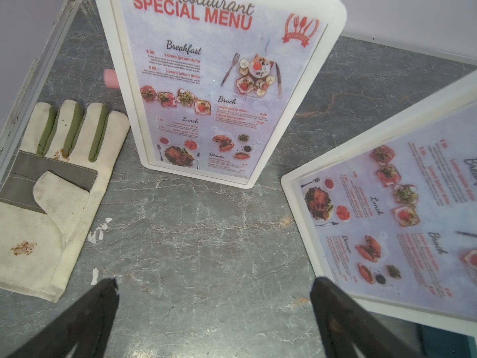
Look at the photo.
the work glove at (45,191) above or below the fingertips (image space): Above.
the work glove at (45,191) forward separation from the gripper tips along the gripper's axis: 17.9 cm.
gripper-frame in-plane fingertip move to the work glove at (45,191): Left by 23.0 cm and down by 5.6 cm.
